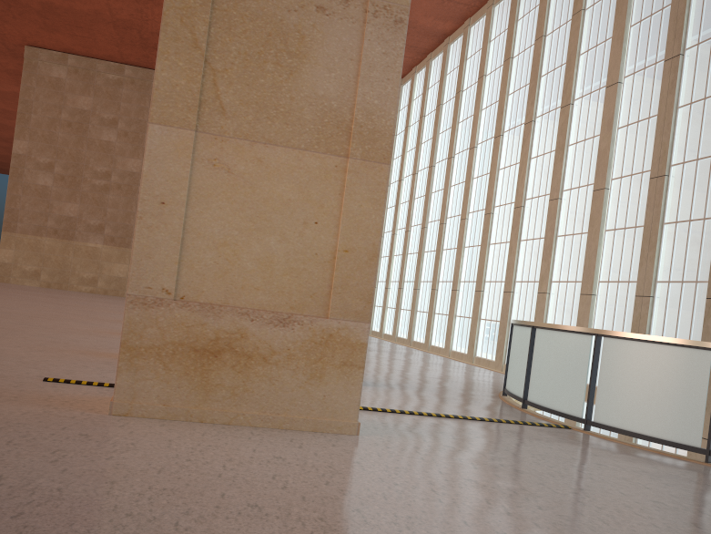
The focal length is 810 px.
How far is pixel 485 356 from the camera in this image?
34.5 m

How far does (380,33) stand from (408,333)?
36.1m

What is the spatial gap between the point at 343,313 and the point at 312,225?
118 cm

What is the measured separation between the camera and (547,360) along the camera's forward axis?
15006 millimetres

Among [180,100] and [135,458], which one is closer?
[135,458]

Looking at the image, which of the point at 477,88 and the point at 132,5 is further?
the point at 132,5

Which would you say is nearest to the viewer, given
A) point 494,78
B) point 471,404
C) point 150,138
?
point 150,138

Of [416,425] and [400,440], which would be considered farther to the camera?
[416,425]

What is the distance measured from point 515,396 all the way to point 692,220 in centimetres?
862

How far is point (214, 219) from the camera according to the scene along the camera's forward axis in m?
10.0

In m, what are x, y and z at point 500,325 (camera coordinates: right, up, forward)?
(5.99, -2.43, 33.00)

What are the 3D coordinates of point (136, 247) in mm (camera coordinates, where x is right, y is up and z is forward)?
(-2621, 229, 9801)

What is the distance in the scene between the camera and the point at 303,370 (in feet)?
33.5

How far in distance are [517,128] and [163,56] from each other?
2655 cm

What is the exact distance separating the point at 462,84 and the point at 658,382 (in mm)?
32373

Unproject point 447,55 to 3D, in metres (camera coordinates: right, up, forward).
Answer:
(5.21, 11.94, 45.87)

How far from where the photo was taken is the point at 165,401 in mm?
9836

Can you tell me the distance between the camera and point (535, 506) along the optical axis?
24.4 ft

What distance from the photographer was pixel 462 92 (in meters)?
42.5

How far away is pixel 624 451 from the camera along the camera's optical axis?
38.4 ft

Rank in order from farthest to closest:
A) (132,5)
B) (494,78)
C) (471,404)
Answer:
(132,5)
(494,78)
(471,404)

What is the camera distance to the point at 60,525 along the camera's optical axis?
5303 mm

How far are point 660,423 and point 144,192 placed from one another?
8.25 m
